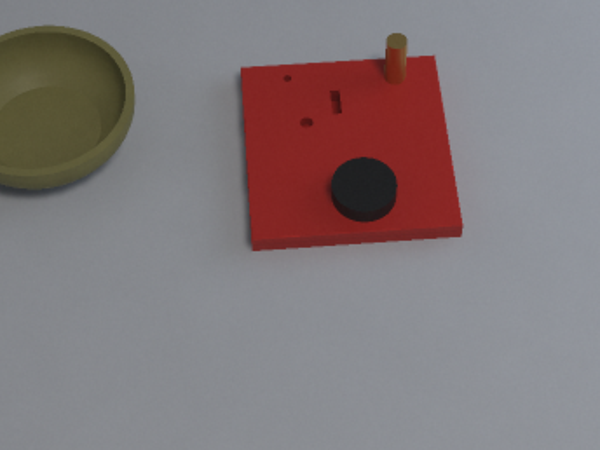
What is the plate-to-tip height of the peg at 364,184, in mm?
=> 10 millimeters
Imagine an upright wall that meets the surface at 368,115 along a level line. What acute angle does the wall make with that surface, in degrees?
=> 90 degrees
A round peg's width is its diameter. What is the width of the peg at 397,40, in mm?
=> 11 millimeters
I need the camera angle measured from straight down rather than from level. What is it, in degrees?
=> 33 degrees
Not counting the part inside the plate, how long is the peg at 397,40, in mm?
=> 30 millimeters
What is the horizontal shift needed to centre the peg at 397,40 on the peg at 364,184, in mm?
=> 80 millimeters
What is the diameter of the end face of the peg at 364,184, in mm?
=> 34 millimeters
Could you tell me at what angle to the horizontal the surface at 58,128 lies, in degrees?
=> 0 degrees
